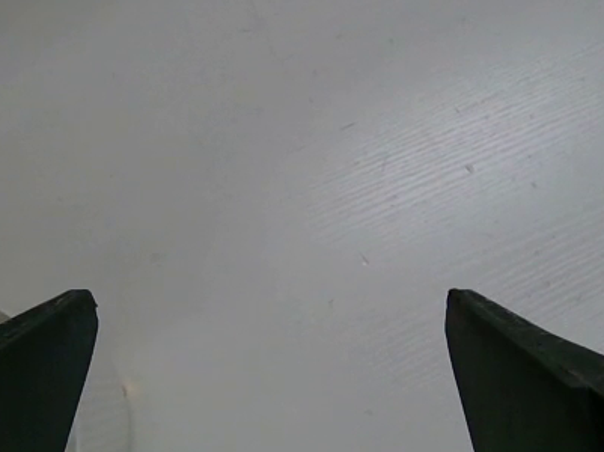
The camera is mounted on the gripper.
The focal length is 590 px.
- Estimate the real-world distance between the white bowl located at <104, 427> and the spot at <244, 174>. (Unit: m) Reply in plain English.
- The direct distance between the white bowl located at <104, 427> and the spot at <244, 174> works out to 0.174 meters.
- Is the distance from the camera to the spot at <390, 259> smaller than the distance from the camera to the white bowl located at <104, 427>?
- Nope
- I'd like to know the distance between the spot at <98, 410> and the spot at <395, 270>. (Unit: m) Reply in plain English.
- The real-world distance between the spot at <98, 410> and the spot at <395, 270> is approximately 0.187 meters.
